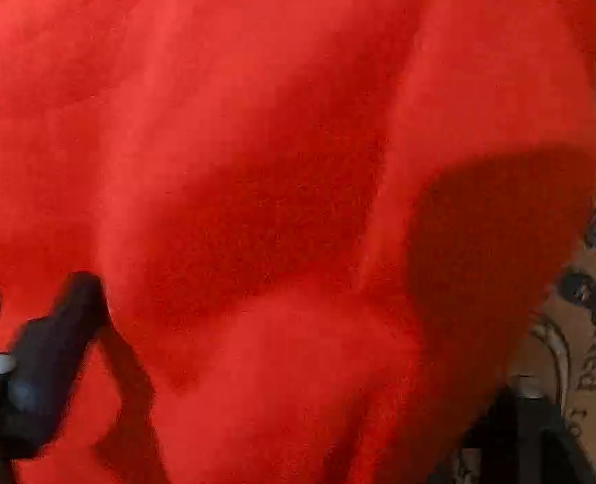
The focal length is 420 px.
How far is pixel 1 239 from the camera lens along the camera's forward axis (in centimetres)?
11.4

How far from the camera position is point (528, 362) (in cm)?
10.0

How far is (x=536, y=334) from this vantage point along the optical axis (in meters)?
0.10

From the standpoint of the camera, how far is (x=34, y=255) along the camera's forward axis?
114mm

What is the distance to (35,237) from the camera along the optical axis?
0.373 feet
